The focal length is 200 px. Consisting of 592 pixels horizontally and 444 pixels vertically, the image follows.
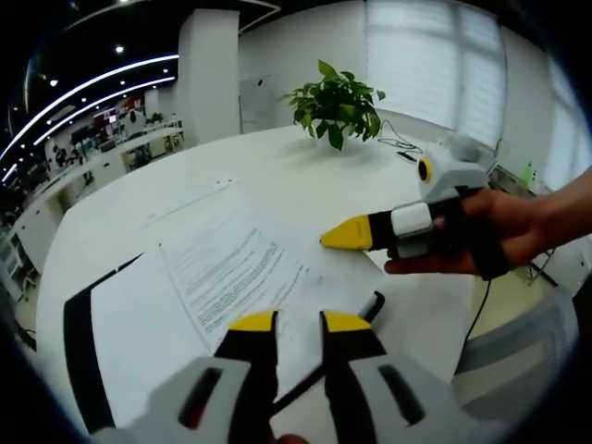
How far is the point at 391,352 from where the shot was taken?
16.1cm

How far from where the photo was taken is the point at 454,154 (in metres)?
0.140

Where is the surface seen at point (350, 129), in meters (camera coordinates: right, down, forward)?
(0.215, -0.382, 0.724)

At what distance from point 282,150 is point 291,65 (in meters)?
2.468

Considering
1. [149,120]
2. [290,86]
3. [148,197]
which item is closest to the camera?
[148,197]

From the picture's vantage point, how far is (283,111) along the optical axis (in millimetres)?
2670

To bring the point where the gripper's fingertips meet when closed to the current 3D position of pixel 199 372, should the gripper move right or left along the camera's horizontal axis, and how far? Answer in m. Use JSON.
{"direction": "left", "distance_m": 0.038}

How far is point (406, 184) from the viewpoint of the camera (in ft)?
1.683

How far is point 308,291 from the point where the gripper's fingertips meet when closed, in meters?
0.110

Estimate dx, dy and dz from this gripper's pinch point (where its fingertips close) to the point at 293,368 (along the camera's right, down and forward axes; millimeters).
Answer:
(-8, 82, 33)

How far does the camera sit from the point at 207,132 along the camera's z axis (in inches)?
92.24

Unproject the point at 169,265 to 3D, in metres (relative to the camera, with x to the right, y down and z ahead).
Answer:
(-0.197, 0.066, 0.248)

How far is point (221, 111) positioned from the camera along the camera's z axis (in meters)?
2.340

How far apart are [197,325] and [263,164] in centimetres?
52.1

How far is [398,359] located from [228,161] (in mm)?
705

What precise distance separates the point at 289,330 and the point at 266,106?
129.60 inches

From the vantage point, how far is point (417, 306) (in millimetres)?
206

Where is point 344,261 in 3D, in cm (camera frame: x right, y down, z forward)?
(4.5, 3.8, 18.5)

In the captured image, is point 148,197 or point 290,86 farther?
point 290,86

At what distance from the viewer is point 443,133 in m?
1.502

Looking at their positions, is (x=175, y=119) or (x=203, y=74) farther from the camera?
(x=175, y=119)

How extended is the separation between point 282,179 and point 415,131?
6.666 feet

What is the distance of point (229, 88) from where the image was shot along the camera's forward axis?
7.289 feet

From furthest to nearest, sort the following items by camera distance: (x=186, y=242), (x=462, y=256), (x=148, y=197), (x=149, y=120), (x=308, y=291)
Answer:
(x=149, y=120), (x=148, y=197), (x=186, y=242), (x=308, y=291), (x=462, y=256)

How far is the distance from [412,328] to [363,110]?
2.339 ft

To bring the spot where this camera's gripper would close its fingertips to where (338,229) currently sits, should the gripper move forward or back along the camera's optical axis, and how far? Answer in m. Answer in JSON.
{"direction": "forward", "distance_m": 0.056}

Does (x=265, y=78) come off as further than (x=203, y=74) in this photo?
Yes
